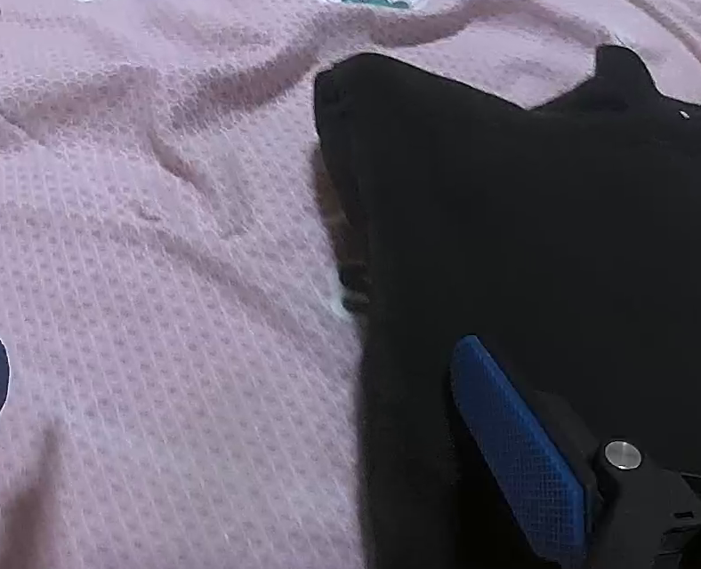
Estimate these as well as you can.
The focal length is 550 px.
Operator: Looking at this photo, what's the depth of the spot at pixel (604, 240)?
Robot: 17.7 cm
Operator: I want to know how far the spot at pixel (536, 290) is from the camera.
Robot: 15.9 cm
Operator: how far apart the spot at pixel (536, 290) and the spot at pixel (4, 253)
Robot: 16.5 cm
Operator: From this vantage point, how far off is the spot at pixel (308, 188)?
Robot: 17.8 cm
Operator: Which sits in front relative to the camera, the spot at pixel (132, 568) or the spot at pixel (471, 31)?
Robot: the spot at pixel (132, 568)
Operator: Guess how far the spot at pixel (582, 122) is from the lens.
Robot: 20.2 cm
